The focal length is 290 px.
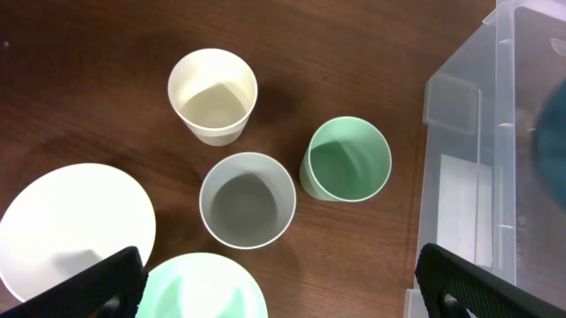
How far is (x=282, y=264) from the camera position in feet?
0.989

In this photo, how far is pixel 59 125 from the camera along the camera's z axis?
30.2cm

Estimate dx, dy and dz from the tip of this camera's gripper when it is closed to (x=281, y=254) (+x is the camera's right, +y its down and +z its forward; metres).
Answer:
(-0.001, 0.067, 0.209)

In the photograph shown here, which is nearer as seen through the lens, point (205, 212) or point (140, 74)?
point (205, 212)

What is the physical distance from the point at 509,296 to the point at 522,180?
408mm

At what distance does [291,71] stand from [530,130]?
1.122ft

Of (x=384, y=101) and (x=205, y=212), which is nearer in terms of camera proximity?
(x=205, y=212)

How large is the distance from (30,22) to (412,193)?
0.488 meters

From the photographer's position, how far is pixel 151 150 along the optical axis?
0.310 meters

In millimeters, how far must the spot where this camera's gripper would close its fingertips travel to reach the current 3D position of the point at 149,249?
202

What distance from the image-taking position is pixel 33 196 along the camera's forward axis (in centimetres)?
24.2

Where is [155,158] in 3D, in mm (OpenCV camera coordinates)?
(-139, -2, 309)

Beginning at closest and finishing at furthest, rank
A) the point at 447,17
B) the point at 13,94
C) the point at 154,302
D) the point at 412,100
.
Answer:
the point at 154,302, the point at 13,94, the point at 412,100, the point at 447,17

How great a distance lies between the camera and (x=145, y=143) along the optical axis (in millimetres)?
311

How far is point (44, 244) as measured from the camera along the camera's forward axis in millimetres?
258

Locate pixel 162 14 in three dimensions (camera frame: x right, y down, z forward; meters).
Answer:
(-0.152, -0.182, 0.355)

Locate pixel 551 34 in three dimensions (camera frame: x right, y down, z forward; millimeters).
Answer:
(279, -132, 297)

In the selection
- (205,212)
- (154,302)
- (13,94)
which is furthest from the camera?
(13,94)

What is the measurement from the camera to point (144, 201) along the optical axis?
10.01 inches

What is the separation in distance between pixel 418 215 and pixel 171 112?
31.2 cm

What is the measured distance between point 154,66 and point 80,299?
322 mm

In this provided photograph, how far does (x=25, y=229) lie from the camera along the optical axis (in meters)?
0.243

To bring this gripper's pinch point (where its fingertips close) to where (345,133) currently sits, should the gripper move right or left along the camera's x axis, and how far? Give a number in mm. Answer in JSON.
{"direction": "right", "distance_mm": 63}

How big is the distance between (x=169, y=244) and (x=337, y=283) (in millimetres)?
180

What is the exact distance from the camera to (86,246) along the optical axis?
273 millimetres

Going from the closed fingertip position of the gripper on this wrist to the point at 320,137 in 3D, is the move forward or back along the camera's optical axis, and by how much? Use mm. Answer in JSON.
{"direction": "forward", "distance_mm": 188}
